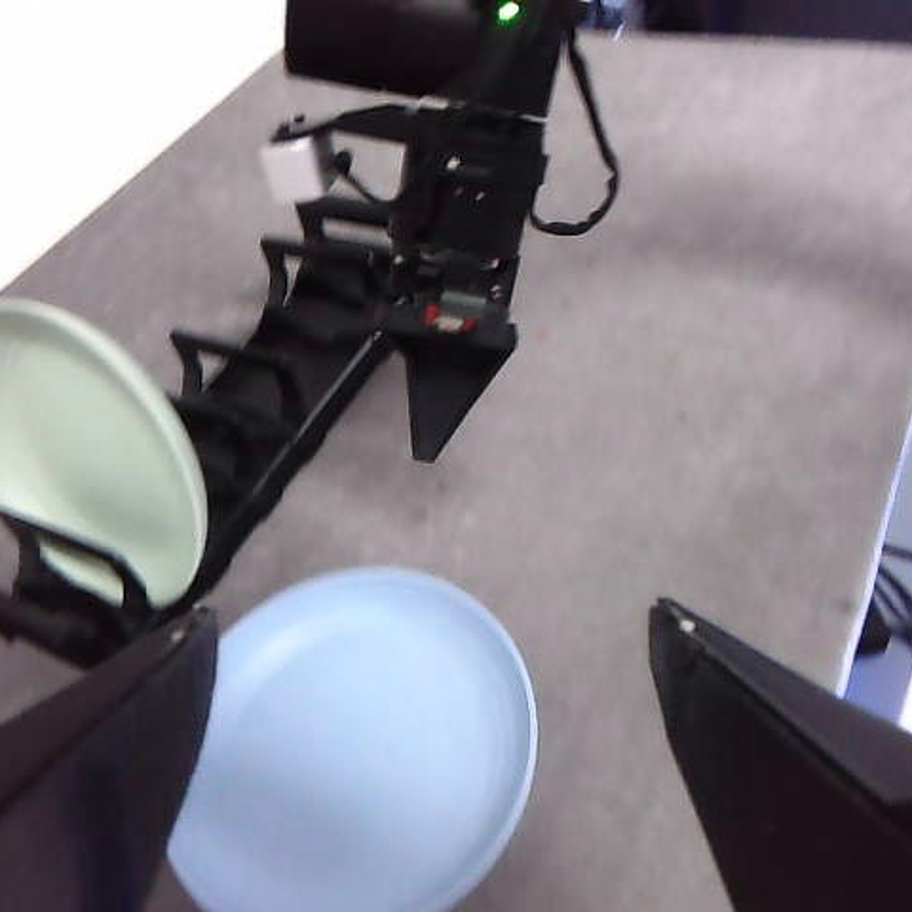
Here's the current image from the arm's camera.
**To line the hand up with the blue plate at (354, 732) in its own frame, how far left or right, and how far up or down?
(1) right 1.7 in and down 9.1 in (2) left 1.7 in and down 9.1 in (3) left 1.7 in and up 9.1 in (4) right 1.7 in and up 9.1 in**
2

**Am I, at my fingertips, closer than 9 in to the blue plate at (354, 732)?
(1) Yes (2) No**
2

